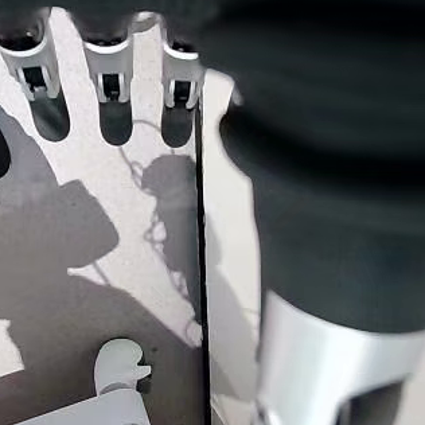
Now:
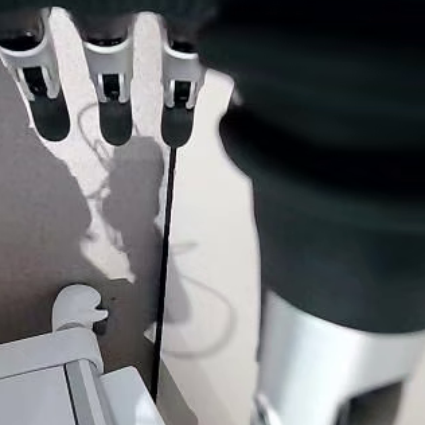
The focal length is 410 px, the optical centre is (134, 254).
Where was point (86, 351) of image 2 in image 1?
[133, 415]
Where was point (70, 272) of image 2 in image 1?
[109, 323]
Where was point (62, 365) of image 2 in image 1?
out of view
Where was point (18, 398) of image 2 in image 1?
out of view
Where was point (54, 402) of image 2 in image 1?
out of view
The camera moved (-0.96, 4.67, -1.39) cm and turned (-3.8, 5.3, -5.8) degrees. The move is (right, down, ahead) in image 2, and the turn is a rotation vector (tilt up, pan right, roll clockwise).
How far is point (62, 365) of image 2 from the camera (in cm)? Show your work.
Match in image 1: out of view, so can't triangulate
Depth by eye ≈ 68.0 cm
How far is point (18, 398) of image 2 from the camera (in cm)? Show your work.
Match in image 1: out of view, so can't triangulate
Depth by eye ≈ 62.0 cm
